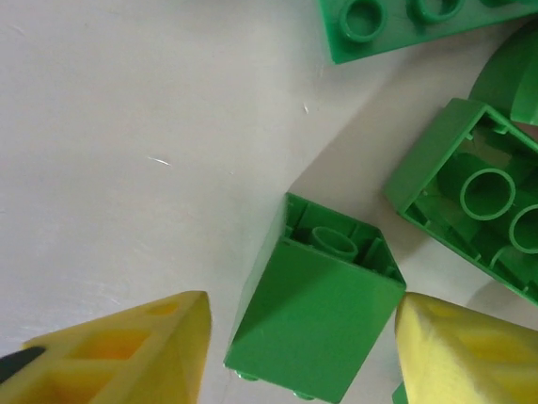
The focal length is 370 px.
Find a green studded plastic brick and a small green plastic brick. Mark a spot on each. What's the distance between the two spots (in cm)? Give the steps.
Green studded plastic brick: at (324, 288), depth ≈ 8.6 cm
Small green plastic brick: at (386, 1), depth ≈ 7.7 cm
Offset across the image ≈ 6.4 cm
Depth offset = 8.6 - 7.7 = 0.9 cm
Total distance = √(offset across the image² + depth offset²) = √(6.4² + 0.9²) = 6.5 cm
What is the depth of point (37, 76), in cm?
10.1
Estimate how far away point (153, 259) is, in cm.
11.7
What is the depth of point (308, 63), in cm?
10.0
